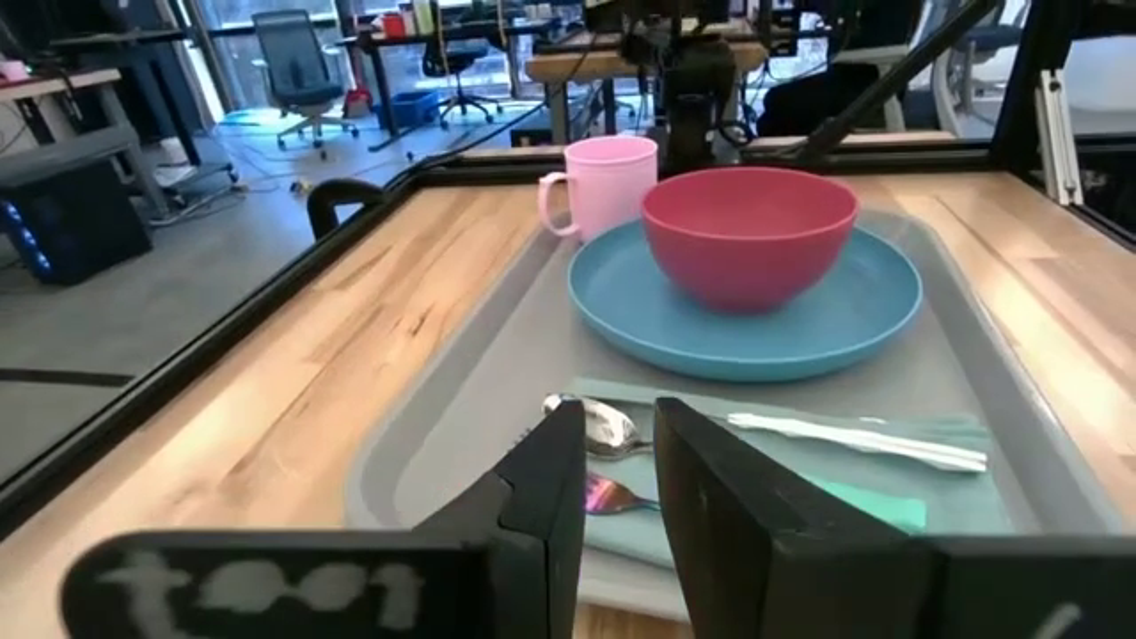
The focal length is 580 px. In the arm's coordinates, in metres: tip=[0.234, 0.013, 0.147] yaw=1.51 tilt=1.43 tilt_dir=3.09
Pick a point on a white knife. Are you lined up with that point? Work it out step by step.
White knife: at (852, 441)
Going straight down, the gripper lands: below the image
Error right in the image ≈ 0.129 m
Error up in the image ≈ 0.152 m
Image right, in the arm's axes = (cos(yaw), sin(yaw)) = (cos(1.51), sin(1.51)) = (0.061, 0.998)
Image up, in the arm's axes = (-sin(yaw), cos(yaw)) = (-0.998, 0.061)
Move = error right × image right + error up × image up = 0.129 × (0.061, 0.998) + 0.152 × (-0.998, 0.061) = (-0.144, 0.138) m
New position = tip + move = (0.234, 0.013) + (-0.144, 0.138) = (0.090, 0.151) m
Distance to move = √((-0.144)² + 0.138²) = 0.199 m
Lined up (within 0.02 m)? 0.199 ≥ 0.02, so no
